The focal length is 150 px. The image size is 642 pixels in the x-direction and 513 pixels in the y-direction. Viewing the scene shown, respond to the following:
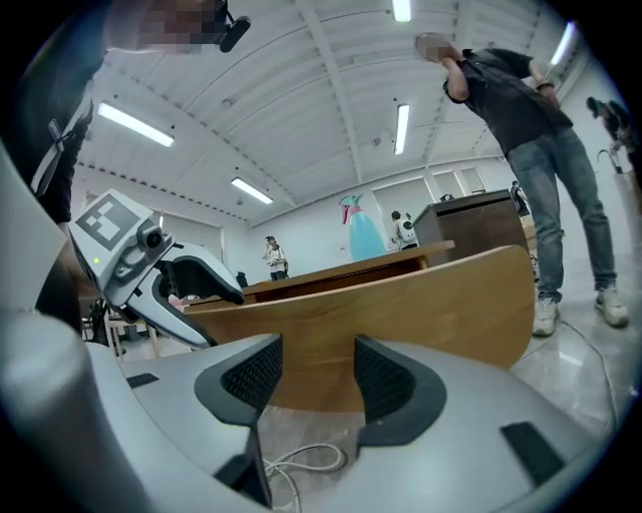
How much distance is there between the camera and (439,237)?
0.80 meters

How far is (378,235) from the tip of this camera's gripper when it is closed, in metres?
0.29

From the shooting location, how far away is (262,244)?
451.5cm

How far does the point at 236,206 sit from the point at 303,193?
1.88 m

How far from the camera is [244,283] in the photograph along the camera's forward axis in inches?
150.89

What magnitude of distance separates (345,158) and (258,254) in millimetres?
3587

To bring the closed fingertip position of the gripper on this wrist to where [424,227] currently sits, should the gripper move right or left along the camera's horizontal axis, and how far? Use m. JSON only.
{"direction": "right", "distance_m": 0.794}

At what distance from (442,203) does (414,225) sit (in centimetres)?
38.1

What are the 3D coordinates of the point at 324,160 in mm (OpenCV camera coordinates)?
(120, -2096, 2852)

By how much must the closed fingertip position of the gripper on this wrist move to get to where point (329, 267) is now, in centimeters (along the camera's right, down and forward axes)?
(27.9, 12.3, 371.9)

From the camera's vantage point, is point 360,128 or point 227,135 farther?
point 360,128

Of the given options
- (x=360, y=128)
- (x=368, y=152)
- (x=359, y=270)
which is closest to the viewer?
(x=359, y=270)

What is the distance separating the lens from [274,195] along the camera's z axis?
12.192ft

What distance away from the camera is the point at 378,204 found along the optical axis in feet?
11.86

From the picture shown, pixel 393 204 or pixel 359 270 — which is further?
pixel 393 204

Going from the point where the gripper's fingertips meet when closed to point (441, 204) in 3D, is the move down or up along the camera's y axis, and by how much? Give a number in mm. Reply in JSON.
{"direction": "up", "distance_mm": 405}

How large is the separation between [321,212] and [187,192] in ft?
10.92

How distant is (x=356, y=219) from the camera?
345 millimetres

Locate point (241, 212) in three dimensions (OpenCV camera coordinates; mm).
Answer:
(-2293, -1401, 4090)

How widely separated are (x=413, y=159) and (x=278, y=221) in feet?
13.60

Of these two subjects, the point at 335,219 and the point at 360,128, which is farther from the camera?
the point at 335,219

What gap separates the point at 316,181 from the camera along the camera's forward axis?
11.565ft

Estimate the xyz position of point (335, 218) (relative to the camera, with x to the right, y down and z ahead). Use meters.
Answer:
(0.440, -1.089, 3.896)

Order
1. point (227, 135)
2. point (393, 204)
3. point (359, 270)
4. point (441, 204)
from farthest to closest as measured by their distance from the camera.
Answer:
point (393, 204)
point (227, 135)
point (441, 204)
point (359, 270)

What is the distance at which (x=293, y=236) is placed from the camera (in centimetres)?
421.7

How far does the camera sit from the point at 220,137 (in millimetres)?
1704

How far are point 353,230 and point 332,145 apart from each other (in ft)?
9.83
